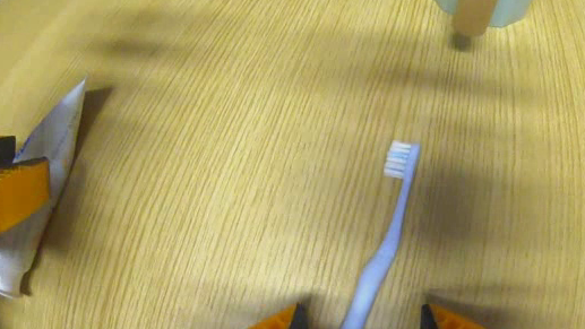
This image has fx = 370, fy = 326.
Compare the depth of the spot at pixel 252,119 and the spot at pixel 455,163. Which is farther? The spot at pixel 252,119.
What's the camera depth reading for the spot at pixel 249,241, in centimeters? 18.4 cm.
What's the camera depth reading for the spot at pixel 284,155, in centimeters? 19.9 cm.
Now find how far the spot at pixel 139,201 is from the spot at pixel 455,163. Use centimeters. 18.2 cm.
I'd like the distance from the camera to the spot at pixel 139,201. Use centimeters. 20.3 cm.
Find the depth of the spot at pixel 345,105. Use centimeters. 20.5 cm.
